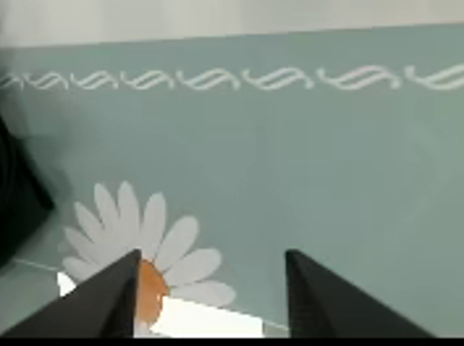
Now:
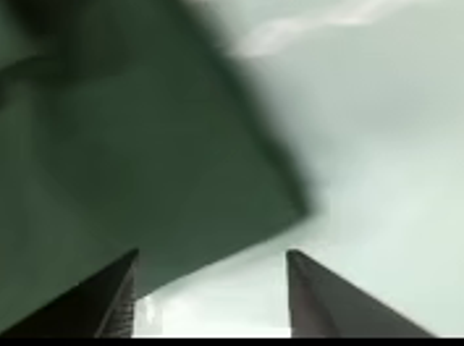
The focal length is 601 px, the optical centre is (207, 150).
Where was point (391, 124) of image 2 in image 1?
out of view
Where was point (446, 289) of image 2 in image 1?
out of view
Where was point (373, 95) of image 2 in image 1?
out of view
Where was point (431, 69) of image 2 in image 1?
out of view
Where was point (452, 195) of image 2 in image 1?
out of view
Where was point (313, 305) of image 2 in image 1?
on the gripper
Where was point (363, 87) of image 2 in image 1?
out of view
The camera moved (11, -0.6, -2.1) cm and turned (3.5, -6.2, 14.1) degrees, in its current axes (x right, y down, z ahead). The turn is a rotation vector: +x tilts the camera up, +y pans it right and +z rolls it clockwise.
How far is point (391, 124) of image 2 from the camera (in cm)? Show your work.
In image 1: out of view, so can't triangulate
Depth ≈ 19.2 cm
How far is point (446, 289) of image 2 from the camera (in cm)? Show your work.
In image 1: out of view, so can't triangulate
Depth ≈ 20.2 cm
